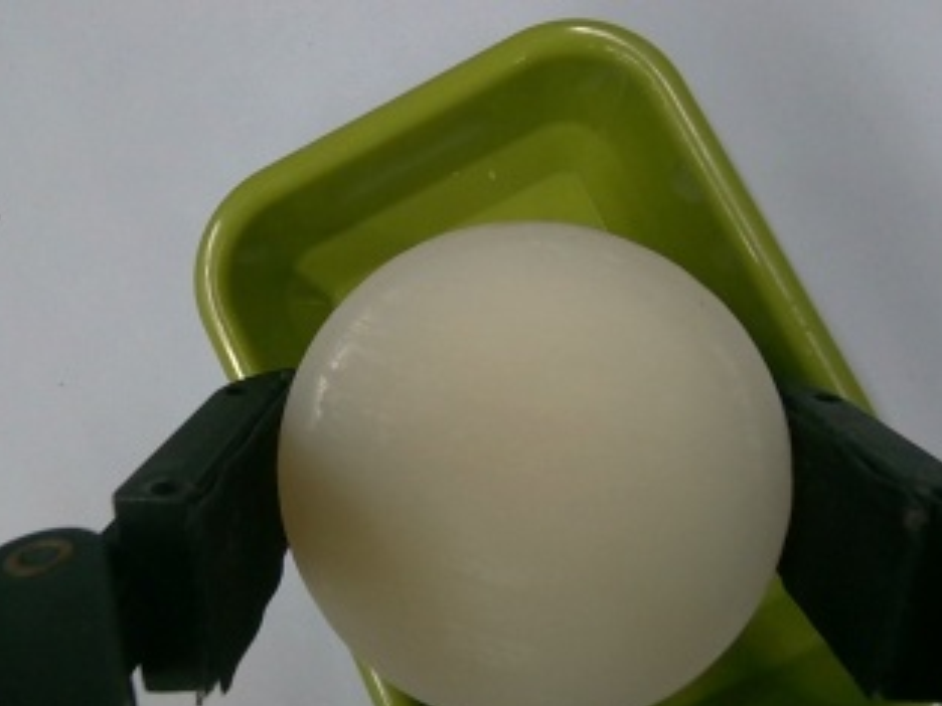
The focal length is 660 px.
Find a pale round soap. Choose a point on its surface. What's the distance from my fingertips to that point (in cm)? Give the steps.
Where the fingertips would meet: pixel (506, 399), depth ≈ 11.2 cm
Pale round soap: pixel (532, 448), depth ≈ 7.3 cm
Forward = object depth - fingertip depth = 7.3 - 11.2 = -3.9 cm
Right of the fingertips ≈ 0.0 cm
Down from the fingertips ≈ 0.3 cm
Total distance = √(forward² + right² + down²) = √((-3.9)² + 0.0² + 0.3²) = 3.9 cm
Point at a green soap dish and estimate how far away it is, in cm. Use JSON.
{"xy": [557, 131], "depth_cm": 12.8}
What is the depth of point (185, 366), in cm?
15.2
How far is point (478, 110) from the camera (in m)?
0.12
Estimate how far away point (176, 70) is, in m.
0.16
